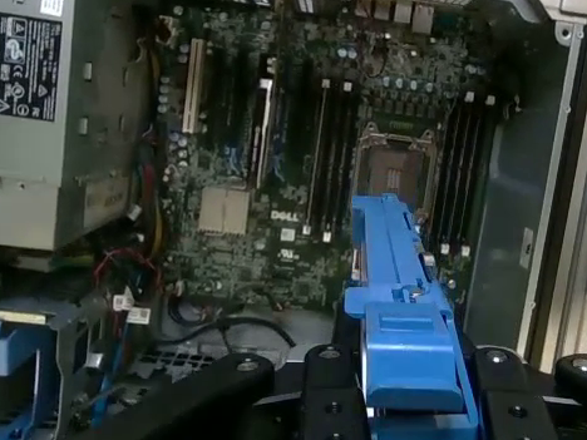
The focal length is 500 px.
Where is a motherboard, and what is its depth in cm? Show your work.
Position in the image: (290, 113)
Opposite edges: (164, 155), (484, 162)
Size in the image = sqrt((484 - 164)^2 + (162 - 155)^2) = 320 px
Actual size: about 31.3 cm
Depth = focal length * actual size / size in the image = 500 * 31.3 / 320 = 48.9 cm
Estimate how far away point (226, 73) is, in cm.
47.0
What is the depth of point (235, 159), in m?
0.47
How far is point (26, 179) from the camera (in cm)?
32.7
